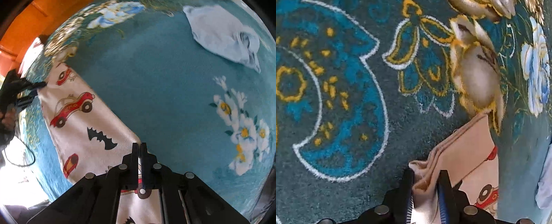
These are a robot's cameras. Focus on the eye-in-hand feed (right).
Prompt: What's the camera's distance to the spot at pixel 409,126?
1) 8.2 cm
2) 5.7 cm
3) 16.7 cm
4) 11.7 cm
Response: 4

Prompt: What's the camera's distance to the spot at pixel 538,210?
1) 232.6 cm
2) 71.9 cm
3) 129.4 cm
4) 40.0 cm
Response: 4

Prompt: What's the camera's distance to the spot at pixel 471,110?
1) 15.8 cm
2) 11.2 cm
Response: 1

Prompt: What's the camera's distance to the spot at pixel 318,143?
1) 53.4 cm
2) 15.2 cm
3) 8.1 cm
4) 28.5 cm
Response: 3

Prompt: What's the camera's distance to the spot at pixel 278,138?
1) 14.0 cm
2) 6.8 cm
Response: 2

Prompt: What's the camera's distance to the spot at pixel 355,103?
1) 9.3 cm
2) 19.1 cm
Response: 1

